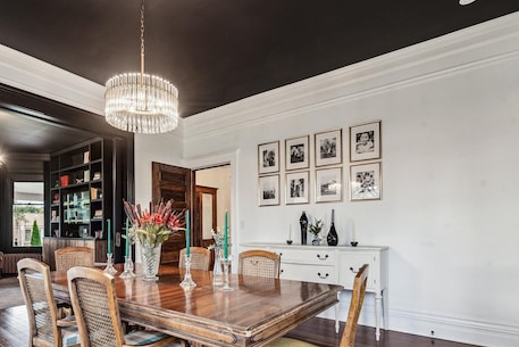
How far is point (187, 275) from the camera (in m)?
2.082
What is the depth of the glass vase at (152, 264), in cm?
233.6
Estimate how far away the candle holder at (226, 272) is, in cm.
198.8
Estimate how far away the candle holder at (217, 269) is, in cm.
209.6
